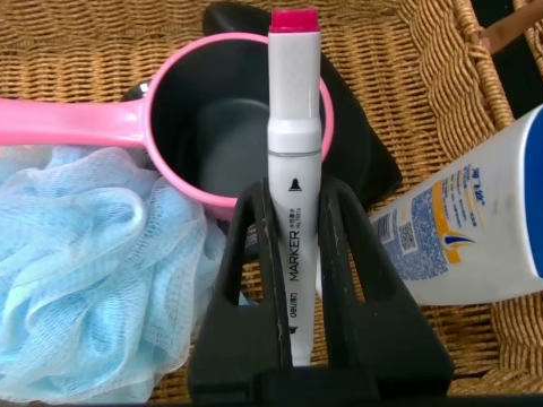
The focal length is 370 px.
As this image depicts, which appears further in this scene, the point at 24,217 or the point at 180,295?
the point at 180,295

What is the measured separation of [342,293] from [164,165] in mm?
106

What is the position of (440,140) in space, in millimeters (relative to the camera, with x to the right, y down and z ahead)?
(122, -45, 265)

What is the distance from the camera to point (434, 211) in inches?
6.06

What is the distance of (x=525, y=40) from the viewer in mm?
313

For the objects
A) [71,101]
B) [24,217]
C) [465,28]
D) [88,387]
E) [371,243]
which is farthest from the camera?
[71,101]

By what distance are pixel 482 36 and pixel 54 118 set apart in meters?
0.240

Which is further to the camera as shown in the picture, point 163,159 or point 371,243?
point 163,159

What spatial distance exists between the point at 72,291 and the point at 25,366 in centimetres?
3.5

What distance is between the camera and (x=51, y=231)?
13.3 cm

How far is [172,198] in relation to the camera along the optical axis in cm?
16.5

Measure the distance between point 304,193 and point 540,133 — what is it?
7.1 centimetres

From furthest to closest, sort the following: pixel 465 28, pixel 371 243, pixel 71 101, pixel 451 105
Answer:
pixel 71 101, pixel 451 105, pixel 465 28, pixel 371 243

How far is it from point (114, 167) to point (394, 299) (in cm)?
12.7

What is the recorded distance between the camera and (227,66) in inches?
7.47

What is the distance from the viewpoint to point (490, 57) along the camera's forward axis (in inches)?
8.71

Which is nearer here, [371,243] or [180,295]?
[371,243]

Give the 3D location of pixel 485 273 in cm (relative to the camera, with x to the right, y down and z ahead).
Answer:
(7.6, 2.5, 13.2)

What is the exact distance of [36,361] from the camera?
136mm

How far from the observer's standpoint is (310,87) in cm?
9.8

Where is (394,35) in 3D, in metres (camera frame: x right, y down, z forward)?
(0.099, -0.135, 0.295)

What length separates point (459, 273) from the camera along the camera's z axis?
0.474 feet

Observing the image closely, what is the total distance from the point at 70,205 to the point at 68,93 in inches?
7.04
